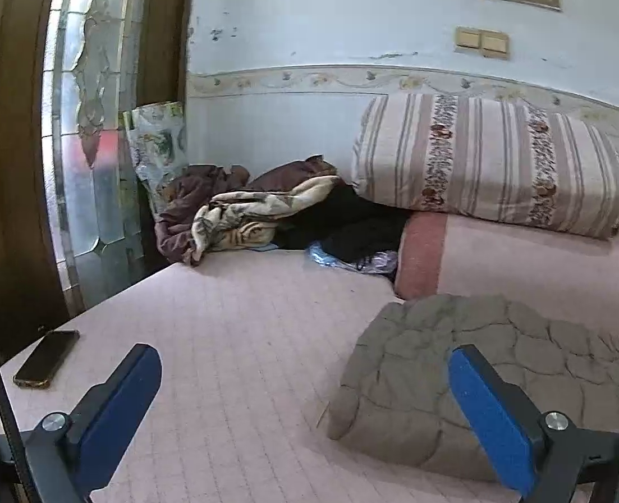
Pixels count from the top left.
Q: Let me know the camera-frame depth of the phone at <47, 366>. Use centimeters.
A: Seen from the camera, the phone at <47, 366> lies at a depth of 40.8 centimeters.
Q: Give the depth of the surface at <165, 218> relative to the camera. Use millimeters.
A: From the lens, the surface at <165, 218> is about 921 millimeters away.
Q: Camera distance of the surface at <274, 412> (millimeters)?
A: Relative to the camera, the surface at <274, 412> sits at a depth of 427 millimeters.
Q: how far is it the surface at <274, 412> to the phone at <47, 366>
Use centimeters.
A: The vector from the surface at <274, 412> to the phone at <47, 366> has a length of 36.9 centimeters.
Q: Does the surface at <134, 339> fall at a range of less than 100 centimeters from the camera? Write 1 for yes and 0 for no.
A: 1
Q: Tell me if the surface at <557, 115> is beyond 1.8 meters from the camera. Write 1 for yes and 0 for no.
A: 0
